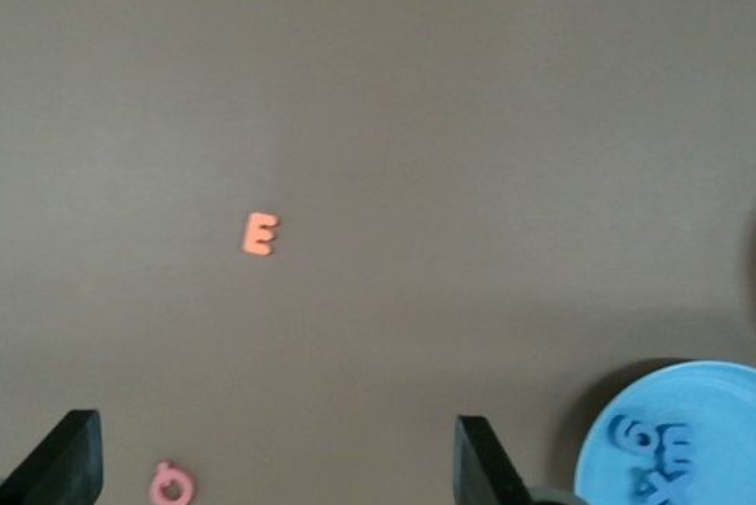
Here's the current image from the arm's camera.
The left/right gap between the gripper fingers and the blue plate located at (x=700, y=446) measures 30.5 centimetres to the right.
The end-effector-frame vertical offset from the gripper line to the blue plate comes out to 14.0 centimetres down.
Ignoring sideways offset, the blue plate is ahead of the fingertips along the tool axis by 28.4 centimetres.
